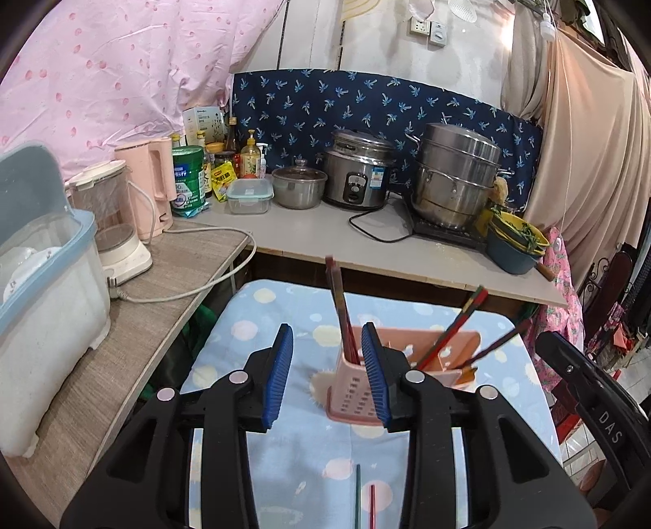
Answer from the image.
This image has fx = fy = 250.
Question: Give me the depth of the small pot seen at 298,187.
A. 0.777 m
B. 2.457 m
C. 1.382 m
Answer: A

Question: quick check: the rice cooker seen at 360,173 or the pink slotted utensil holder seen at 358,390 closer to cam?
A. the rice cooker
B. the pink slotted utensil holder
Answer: B

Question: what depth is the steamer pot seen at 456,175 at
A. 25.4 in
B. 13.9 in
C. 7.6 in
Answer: A

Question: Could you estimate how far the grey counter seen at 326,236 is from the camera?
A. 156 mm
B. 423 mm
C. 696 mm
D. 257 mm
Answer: C

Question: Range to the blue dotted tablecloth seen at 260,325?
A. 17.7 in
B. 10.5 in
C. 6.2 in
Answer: A

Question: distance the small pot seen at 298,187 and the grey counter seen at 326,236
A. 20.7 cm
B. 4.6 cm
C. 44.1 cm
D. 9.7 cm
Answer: A

